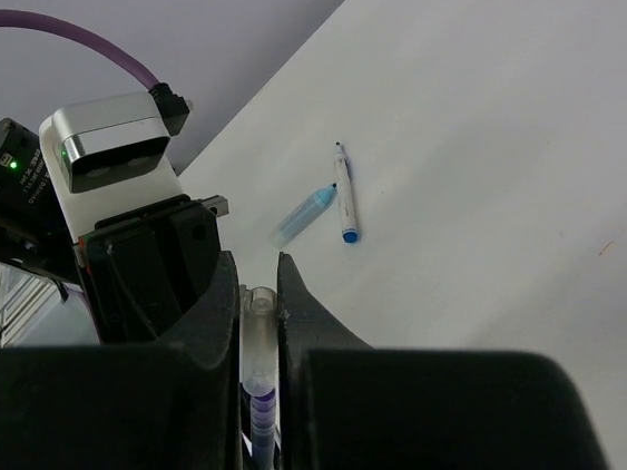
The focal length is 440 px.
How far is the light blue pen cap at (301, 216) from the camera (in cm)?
51.9
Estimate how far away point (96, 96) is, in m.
0.687
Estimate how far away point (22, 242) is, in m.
0.276
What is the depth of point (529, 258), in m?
0.337
